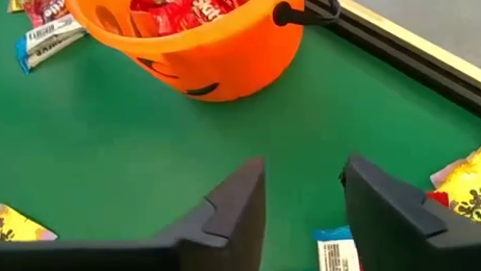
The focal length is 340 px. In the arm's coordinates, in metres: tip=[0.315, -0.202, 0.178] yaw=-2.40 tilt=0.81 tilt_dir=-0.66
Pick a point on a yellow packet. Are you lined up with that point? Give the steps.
Yellow packet: at (13, 228)
Going straight down, the gripper lands at: (328, 227)
Gap right in the picture ~ -0.288 m
Gap up in the picture ~ 0.001 m
Picture right, in the arm's axes = (cos(yaw), sin(yaw)) = (cos(-2.40), sin(-2.40)) = (-0.737, -0.675)
Picture up, in the arm's axes = (-sin(yaw), cos(yaw)) = (0.675, -0.737)
Move = gap right * picture right + gap up * picture up = -0.288 * (-0.737, -0.675) + 0.001 * (0.675, -0.737) = (0.213, 0.194) m
Goal = tip + move = (0.315, -0.202) + (0.213, 0.194) = (0.528, -0.008) m
Distance to move = sqrt(0.213**2 + 0.194**2) = 0.288 m
Lined up (within 0.02 m)? 0.288 >= 0.02, so no
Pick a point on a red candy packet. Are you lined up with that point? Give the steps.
Red candy packet: at (45, 9)
Going straight down, the gripper lands at: (328, 227)
Gap right in the picture ~ -0.323 m
Gap up in the picture ~ 0.251 m
Picture right, in the arm's axes = (cos(yaw), sin(yaw)) = (cos(-2.40), sin(-2.40)) = (-0.737, -0.675)
Picture up, in the arm's axes = (-sin(yaw), cos(yaw)) = (0.675, -0.737)
Move = gap right * picture right + gap up * picture up = -0.323 * (-0.737, -0.675) + 0.251 * (0.675, -0.737) = (0.407, 0.033) m
Goal = tip + move = (0.315, -0.202) + (0.407, 0.033) = (0.722, -0.169) m
Distance to move = sqrt(0.407**2 + 0.033**2) = 0.408 m
Lined up (within 0.02 m)? 0.408 >= 0.02, so no
